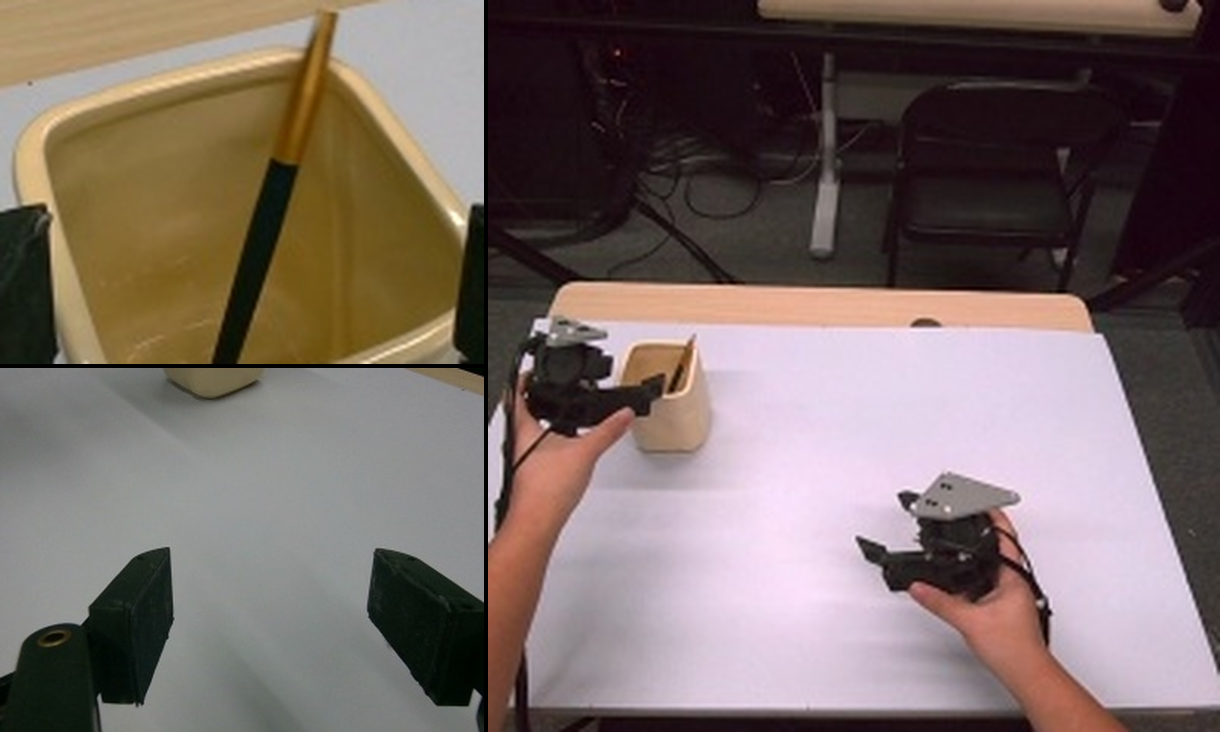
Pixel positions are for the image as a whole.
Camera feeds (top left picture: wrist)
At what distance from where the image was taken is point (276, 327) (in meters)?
0.234

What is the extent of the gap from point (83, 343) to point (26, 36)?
282mm

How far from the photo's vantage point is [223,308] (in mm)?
222

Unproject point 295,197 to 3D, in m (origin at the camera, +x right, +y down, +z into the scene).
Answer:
(0.015, 0.005, 0.195)

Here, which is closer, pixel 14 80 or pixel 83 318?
pixel 83 318

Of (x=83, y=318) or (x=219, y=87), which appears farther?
(x=219, y=87)

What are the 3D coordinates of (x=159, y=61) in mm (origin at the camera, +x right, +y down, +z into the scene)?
(-39, -55, 326)

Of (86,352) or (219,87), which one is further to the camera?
(219,87)

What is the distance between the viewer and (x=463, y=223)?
131 mm

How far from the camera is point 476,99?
325 mm

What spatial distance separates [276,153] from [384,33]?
20.3cm

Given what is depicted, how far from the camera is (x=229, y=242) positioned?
0.671ft

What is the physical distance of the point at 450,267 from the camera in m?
0.140

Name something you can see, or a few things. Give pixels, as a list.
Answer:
- cup (251, 356)

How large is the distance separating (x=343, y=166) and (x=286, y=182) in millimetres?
16

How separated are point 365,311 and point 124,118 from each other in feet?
0.273

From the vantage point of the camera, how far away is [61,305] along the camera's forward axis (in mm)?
122

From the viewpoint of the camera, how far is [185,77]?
159 millimetres
